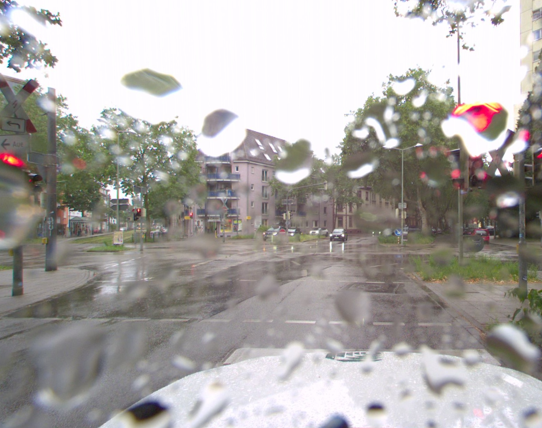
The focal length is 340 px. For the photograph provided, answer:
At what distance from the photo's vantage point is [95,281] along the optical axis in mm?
11242

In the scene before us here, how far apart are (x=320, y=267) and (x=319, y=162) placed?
47.9 m

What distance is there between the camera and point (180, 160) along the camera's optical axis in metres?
39.0

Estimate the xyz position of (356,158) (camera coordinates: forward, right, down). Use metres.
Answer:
(36.18, 9.60, -6.04)

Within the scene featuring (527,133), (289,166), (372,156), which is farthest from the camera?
(289,166)

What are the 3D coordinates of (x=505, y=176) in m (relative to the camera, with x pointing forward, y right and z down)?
(6.11, 4.83, -0.79)

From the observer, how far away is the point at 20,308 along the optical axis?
7.88 m

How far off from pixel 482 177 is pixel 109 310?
7.57 meters

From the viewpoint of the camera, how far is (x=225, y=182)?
189 ft

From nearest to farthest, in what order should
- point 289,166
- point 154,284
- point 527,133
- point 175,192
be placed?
point 527,133, point 154,284, point 175,192, point 289,166

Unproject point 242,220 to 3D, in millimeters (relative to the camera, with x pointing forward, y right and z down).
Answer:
(55899, -3969, 1097)

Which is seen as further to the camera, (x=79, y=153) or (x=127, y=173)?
(x=79, y=153)

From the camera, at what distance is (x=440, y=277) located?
846 cm

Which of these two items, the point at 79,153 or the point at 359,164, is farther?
the point at 79,153

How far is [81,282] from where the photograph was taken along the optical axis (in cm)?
1121

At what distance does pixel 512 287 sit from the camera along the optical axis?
3.07m

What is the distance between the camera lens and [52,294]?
9.31m

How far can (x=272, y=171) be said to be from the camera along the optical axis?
5983 centimetres

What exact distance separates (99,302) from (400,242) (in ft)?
88.9

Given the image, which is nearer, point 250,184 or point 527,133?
point 527,133

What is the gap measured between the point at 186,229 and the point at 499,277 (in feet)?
197

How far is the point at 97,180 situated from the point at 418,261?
32.6 m

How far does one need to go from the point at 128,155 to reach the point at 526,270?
39.1 m
